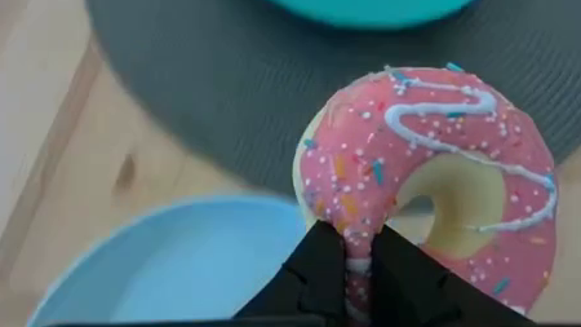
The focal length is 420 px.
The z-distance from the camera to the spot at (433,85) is 0.111 metres.
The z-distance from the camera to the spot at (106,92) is 0.292 metres.
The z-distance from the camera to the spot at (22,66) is 0.299 metres.
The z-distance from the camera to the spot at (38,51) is 0.303 metres.
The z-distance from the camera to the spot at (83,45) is 0.304 metres.
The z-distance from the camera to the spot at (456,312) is 0.060 metres.
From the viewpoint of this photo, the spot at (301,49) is 0.301 metres away.
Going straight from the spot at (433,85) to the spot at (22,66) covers 0.295 metres.
